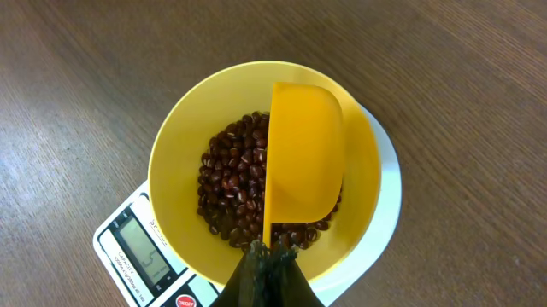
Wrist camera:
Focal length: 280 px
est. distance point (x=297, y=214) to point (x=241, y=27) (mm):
216
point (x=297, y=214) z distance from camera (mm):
108
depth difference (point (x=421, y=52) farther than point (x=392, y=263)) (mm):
37
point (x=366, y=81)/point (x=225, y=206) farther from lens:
point (x=366, y=81)
